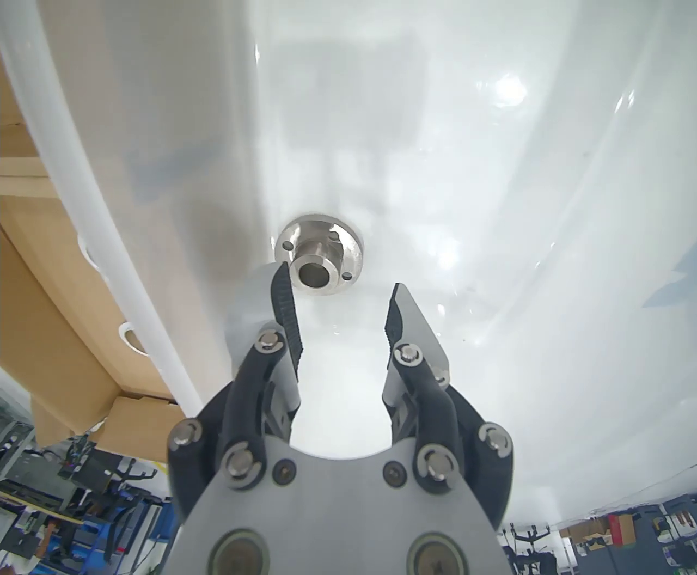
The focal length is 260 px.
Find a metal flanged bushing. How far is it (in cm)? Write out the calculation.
Location: (323, 252)
Edge pixels: (296, 218), (344, 288)
Size in pixels = √((344 - 296)² + (288 - 218)²) = 85 px
Real size ≈ 5.2 cm
Depth = focal length · real size / size in pixels = 260 · 5.2 / 85 = 15.9 cm
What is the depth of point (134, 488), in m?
3.178
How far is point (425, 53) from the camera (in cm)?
10.4
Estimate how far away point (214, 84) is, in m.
0.106
